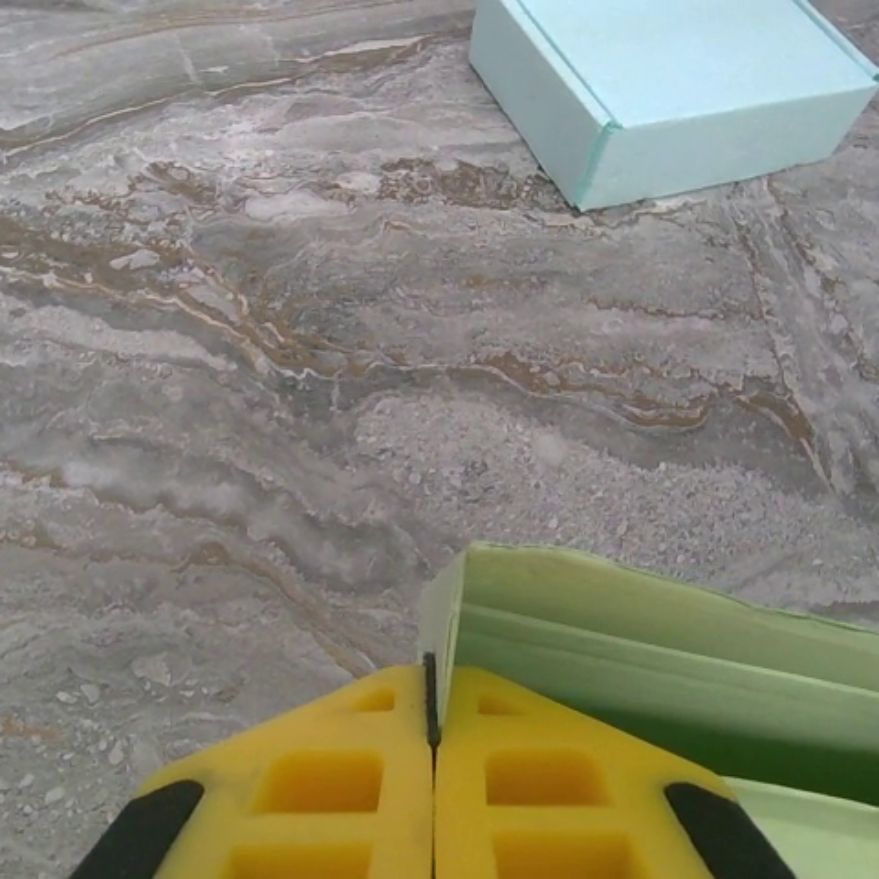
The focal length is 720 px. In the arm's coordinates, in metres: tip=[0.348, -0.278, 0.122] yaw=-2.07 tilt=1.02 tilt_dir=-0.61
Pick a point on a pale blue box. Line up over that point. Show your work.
Pale blue box: pixel (640, 99)
Spot straight below the gripper: (361, 796)
Offset right in the picture ≈ 0.092 m
Offset up in the picture ≈ 0.239 m
Picture right, in the arm's axes = (cos(yaw), sin(yaw)) = (cos(-2.07), sin(-2.07)) = (-0.479, -0.878)
Picture up, in the arm's axes = (-sin(yaw), cos(yaw)) = (0.878, -0.479)
Move = offset right * picture right + offset up * picture up = 0.092 * (-0.479, -0.878) + 0.239 * (0.878, -0.479) = (0.166, -0.195) m
New position = tip + move = (0.348, -0.278) + (0.166, -0.195) = (0.514, -0.473) m
Length of the move = sqrt(0.166^2 + (-0.195)^2) = 0.256 m
Already lined up (within 0.02 m)? 0.256 >= 0.02, so no
